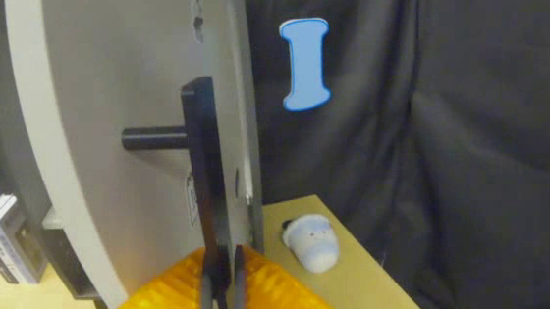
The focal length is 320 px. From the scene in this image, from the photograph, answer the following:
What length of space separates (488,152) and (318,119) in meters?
0.630

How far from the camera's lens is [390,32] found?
1036 millimetres

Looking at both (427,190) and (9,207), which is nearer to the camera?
(9,207)

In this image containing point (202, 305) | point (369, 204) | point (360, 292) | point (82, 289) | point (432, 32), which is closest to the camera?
point (202, 305)

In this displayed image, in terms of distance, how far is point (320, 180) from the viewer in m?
1.268

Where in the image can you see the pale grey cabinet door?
(101,55)

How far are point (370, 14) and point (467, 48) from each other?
37.4 cm

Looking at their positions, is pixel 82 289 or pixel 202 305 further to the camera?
pixel 82 289

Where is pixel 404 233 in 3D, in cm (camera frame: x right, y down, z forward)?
(59.2, 41.6, 134.0)

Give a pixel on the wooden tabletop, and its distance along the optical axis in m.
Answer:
(366, 295), 0.686 m

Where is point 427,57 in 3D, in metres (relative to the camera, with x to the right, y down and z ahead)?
(0.573, -0.386, 1.037)

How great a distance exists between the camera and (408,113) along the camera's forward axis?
119.8 cm

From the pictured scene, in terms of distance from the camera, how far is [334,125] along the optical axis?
1170 mm

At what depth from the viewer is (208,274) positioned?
0.388 ft

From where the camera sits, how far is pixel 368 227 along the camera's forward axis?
4.584 ft

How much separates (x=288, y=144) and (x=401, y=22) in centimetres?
69.1

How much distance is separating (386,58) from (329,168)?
526 millimetres

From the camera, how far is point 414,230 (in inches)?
49.93

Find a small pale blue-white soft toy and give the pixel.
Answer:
(312, 242)

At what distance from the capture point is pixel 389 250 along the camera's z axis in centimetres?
144.7
